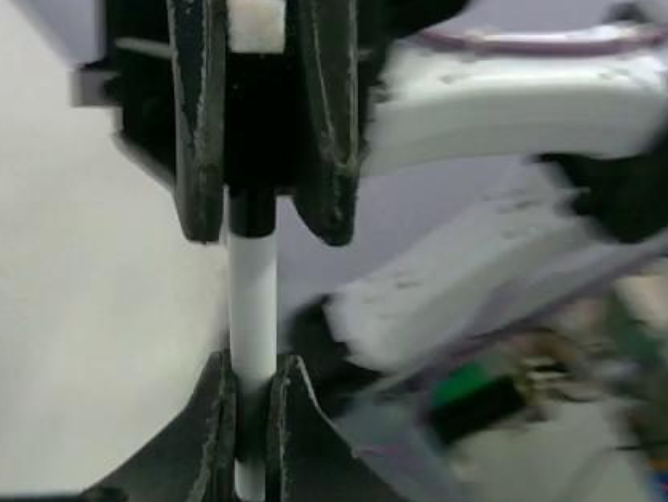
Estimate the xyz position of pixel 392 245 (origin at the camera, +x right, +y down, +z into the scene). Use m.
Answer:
(0.076, -0.007, 0.827)

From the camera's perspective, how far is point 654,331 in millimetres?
906

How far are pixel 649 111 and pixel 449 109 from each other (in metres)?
0.118

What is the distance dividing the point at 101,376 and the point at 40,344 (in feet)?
0.175

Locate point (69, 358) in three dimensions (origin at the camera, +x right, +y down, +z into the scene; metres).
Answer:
(-0.185, 0.076, 0.427)

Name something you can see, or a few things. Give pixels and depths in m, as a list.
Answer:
- black cap [250, 211]: 0.103 m
- thin white pen [251, 291]: 0.113 m

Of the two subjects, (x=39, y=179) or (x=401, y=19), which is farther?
(x=39, y=179)

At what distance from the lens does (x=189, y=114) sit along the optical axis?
0.281ft

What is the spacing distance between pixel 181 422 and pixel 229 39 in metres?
0.059

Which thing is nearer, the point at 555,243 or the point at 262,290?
the point at 262,290

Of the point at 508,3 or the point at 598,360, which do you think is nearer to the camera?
the point at 508,3

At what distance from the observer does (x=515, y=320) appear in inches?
32.52

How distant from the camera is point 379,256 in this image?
2.738ft

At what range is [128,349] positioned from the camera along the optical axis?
19.20 inches

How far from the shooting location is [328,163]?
3.55 inches

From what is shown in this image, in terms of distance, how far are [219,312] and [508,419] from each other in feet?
1.814

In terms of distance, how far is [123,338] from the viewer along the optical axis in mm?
489

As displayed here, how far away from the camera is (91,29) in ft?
2.251
